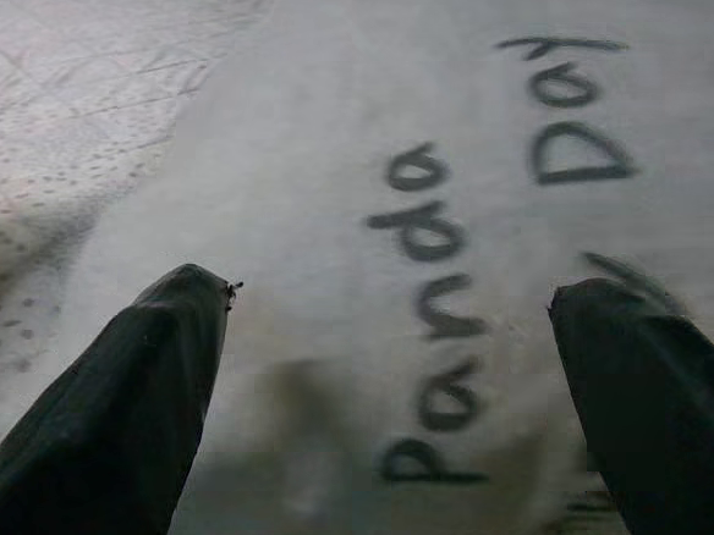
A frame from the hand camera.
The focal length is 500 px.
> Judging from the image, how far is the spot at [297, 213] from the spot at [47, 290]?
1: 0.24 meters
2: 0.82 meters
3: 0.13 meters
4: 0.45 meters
1
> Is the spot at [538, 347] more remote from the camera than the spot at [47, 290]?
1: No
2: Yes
1
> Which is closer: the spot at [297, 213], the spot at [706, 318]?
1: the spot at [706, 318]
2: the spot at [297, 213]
1
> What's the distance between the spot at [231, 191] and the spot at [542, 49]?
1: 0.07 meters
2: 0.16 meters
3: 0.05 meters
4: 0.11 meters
4
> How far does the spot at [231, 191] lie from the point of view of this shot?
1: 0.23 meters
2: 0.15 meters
2
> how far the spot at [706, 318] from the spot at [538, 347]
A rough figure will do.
0.04 meters.
